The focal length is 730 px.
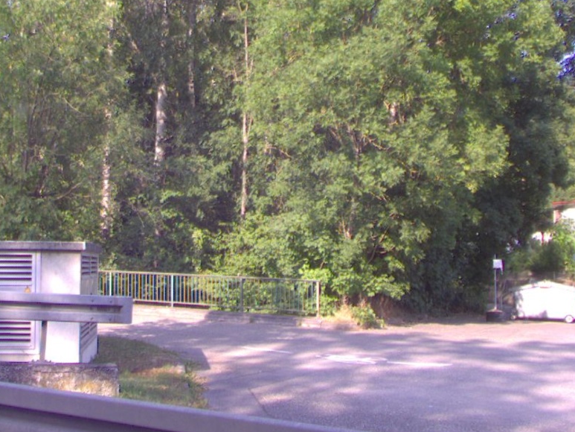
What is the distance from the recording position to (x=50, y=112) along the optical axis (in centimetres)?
1353

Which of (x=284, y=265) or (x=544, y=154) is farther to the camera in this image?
(x=544, y=154)

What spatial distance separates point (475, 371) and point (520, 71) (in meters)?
10.3

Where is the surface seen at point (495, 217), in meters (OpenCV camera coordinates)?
(7.07, 0.05, 26.52)

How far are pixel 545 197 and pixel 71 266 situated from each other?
21.6 meters

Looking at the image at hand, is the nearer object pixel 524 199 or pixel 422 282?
pixel 422 282

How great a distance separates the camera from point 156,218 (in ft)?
99.0

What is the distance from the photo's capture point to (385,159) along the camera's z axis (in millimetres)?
19388

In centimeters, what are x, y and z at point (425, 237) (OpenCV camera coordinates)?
(361, 55, 2025)

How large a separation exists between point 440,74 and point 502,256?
12.4 meters

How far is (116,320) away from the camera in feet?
27.2

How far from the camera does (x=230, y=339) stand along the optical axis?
55.9 ft

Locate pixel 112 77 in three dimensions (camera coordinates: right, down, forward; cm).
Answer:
(-307, -233, 1256)

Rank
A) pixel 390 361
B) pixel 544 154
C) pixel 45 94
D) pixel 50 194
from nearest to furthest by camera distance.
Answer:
pixel 45 94
pixel 50 194
pixel 390 361
pixel 544 154

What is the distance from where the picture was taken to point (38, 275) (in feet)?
31.3

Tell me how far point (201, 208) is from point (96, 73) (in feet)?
58.0

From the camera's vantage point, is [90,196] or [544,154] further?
[544,154]

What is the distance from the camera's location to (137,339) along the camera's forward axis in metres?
14.3

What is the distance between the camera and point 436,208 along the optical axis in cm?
2079

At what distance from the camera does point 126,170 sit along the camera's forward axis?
40.2 feet

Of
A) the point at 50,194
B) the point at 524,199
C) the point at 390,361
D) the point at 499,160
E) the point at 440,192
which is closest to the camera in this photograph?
the point at 50,194

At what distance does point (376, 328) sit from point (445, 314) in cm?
962

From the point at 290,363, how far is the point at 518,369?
13.4 feet
